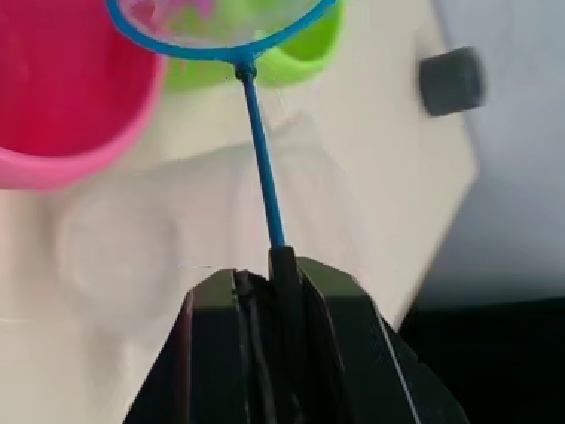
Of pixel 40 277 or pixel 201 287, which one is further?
pixel 40 277

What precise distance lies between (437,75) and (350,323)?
640 mm

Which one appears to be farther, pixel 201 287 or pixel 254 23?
pixel 254 23

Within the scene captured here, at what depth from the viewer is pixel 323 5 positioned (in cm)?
18.3

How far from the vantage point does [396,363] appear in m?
0.066

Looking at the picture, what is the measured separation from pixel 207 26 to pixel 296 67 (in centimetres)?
10.6

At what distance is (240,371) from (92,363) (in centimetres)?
22.8

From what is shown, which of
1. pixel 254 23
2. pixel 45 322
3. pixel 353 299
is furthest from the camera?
pixel 45 322

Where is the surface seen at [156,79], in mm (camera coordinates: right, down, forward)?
(-44, -46, 200)

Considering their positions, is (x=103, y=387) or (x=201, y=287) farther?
(x=103, y=387)

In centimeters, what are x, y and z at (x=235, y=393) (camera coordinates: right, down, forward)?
(-0.5, 1.9, 6.1)

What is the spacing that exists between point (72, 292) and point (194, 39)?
0.456 ft

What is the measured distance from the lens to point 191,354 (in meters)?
0.065

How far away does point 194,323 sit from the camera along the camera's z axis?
0.070 metres

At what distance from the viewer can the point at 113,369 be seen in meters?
0.276

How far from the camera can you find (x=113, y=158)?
18.6cm

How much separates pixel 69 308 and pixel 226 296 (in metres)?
0.208

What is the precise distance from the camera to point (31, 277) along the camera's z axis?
0.248 metres

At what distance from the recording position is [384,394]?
0.062m

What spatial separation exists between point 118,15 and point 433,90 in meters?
0.536

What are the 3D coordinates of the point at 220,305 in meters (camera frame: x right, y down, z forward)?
(-0.008, 0.012, 0.074)

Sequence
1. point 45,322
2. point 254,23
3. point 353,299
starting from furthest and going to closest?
point 45,322 > point 254,23 > point 353,299

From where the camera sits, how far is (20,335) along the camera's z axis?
0.239 metres
